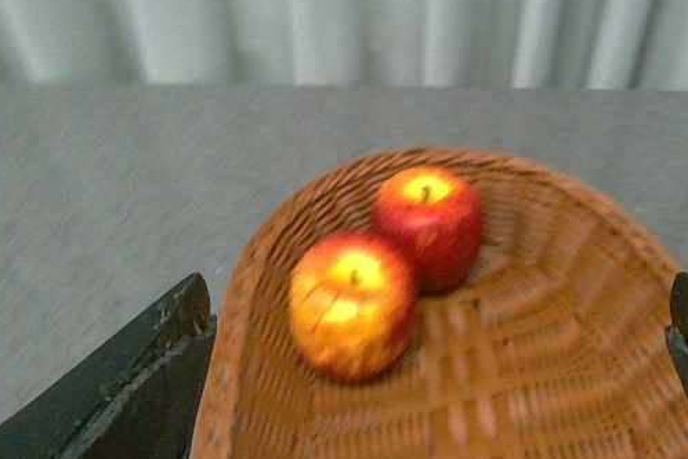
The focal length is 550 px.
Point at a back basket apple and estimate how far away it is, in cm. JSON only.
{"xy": [428, 226], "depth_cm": 30.8}
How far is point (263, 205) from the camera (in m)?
0.439
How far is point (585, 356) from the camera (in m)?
0.314
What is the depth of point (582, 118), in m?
0.557
